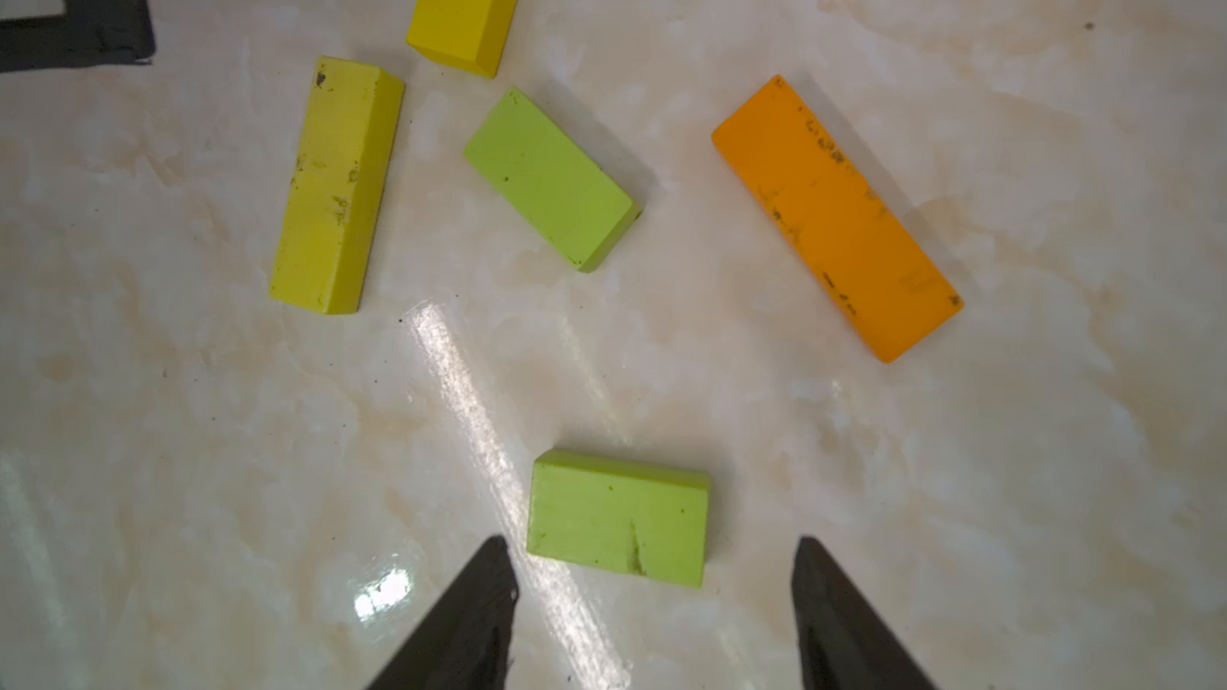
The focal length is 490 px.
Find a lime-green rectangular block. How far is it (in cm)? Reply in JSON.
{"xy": [619, 517], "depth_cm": 16.1}
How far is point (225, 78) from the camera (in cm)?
21.3
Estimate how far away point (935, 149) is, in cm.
16.0
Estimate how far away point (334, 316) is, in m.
0.199
